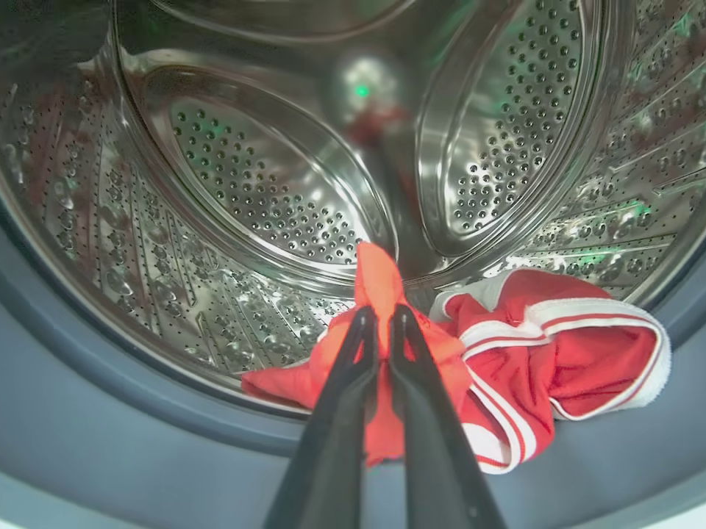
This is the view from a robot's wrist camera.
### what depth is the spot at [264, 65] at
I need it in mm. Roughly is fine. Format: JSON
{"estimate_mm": 393}

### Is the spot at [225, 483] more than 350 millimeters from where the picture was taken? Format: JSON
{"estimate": false}

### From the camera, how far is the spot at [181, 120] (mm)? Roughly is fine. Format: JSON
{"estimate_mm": 431}

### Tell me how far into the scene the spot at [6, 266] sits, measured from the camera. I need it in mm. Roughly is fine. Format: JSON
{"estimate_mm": 160}

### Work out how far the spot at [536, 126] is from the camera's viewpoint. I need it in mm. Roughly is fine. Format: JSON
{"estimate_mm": 372}

